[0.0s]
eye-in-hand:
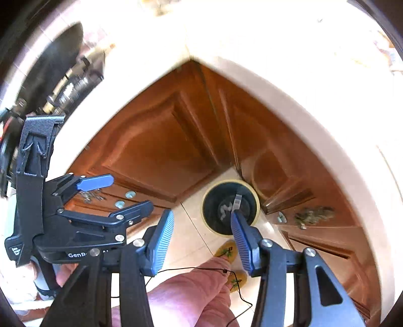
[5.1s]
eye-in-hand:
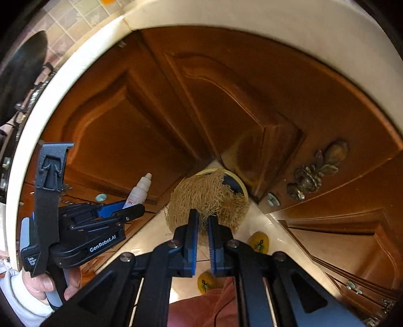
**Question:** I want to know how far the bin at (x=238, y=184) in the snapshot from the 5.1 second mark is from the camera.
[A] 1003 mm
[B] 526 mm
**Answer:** [B]

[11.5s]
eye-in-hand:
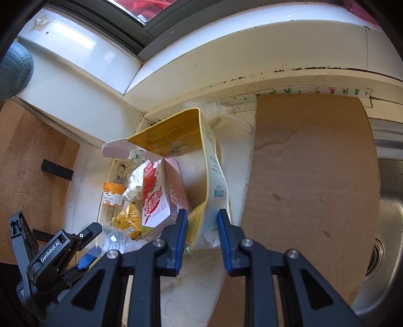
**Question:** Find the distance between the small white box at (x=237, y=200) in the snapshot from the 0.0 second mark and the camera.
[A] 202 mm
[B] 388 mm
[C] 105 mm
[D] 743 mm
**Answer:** [D]

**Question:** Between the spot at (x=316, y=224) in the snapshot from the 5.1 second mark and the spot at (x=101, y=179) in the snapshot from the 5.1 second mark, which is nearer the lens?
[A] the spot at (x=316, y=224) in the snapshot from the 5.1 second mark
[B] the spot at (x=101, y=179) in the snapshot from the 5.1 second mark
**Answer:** [A]

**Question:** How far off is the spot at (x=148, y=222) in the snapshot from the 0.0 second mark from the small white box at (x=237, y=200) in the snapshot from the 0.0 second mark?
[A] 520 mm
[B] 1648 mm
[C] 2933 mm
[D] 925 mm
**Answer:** [A]

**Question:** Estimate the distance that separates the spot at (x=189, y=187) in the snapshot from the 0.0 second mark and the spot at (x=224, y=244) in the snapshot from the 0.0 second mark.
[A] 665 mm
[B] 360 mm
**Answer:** [B]

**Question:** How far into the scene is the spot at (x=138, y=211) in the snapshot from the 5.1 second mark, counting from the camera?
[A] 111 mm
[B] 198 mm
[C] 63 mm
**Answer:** [B]

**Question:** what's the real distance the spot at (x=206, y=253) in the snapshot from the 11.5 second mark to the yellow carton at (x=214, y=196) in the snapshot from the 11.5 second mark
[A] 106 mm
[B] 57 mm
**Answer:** [A]

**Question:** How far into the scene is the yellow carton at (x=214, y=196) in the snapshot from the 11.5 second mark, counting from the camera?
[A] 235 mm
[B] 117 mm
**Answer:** [B]

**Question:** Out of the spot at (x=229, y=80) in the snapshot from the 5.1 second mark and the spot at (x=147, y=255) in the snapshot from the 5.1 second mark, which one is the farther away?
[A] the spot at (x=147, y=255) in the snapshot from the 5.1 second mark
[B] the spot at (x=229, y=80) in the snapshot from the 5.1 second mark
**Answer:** [B]

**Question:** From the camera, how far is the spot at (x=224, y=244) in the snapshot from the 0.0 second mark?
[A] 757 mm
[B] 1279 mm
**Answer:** [A]

